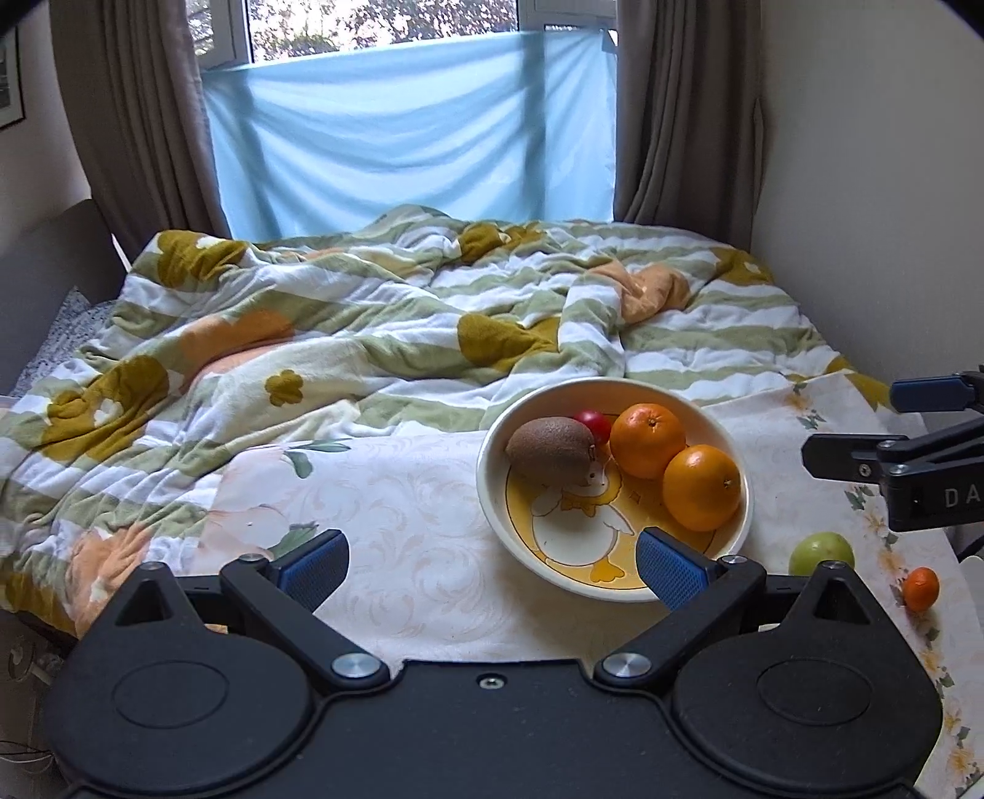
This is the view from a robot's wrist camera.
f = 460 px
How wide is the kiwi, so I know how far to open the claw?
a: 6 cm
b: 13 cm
a
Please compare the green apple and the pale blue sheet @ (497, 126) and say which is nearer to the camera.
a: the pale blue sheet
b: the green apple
b
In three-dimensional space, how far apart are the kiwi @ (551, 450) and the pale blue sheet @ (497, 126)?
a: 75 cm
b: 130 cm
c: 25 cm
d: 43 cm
b
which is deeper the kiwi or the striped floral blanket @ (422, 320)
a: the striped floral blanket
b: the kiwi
a
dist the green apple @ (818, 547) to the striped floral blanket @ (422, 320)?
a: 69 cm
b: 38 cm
a
